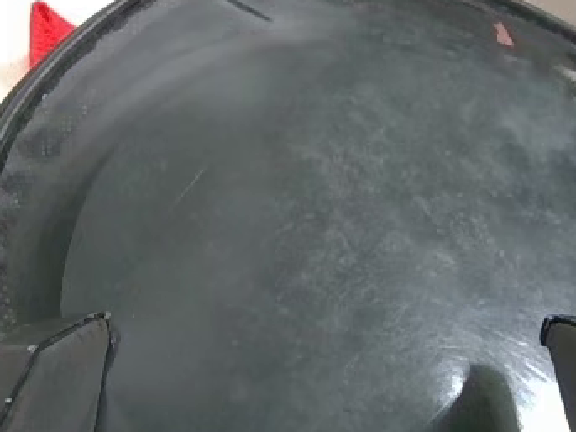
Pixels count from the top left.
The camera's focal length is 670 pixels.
> Taking 10 centimeters as the threshold, is the spot at pixel (469,36) beyond it from the camera?
a. Yes
b. No
a
> Give the 3D distance separating the spot at pixel (469,36) and the spot at pixel (568,259).
a. 7.3 centimeters
b. 4.1 centimeters
a
> between the spot at pixel (479,21) and the spot at pixel (444,283) which is further from camera
a. the spot at pixel (444,283)
b. the spot at pixel (479,21)
b
> is the spot at pixel (519,21) nearer to camera compared to the spot at pixel (51,375)
a. No
b. Yes
a
> Say the depth of the spot at pixel (467,214).
a. 14.8 centimeters
b. 25.8 centimeters
a
> What's the z-distance of the spot at pixel (568,259) from the camera?
a. 6.9 centimeters
b. 14.6 centimeters
b
